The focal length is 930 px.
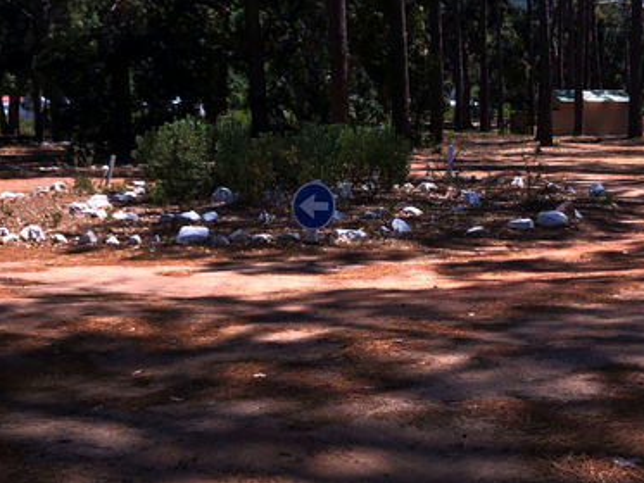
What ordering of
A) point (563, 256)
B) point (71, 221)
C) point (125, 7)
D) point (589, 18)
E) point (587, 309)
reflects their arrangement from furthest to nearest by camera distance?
1. point (589, 18)
2. point (125, 7)
3. point (71, 221)
4. point (563, 256)
5. point (587, 309)

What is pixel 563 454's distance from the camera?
12.5 ft

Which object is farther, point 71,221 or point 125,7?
point 125,7

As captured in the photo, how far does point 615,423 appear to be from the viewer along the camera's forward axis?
163 inches

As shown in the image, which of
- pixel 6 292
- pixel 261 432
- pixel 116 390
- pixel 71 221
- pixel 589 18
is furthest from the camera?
pixel 589 18

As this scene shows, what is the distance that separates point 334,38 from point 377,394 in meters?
16.2

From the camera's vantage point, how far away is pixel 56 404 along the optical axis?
183 inches

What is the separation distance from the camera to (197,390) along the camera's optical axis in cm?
483

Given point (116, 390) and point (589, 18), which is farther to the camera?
point (589, 18)

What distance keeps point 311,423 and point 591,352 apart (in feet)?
6.47

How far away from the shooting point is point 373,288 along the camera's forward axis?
9.00 meters

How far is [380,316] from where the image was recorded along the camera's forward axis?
6941mm

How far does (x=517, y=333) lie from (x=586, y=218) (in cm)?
891

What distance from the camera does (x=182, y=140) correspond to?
16627mm

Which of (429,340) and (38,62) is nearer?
(429,340)

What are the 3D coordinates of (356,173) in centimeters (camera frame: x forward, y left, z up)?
(1643, -61, 121)

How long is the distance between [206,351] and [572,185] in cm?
1434

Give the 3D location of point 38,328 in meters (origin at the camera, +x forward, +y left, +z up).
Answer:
(6.37, 1.92, -0.59)

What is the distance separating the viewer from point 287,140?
1691 centimetres

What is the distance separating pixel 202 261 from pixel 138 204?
5418 millimetres

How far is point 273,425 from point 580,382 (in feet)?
5.37

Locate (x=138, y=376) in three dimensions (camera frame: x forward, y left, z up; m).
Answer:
(5.16, 1.00, -0.74)

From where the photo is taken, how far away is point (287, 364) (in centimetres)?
532
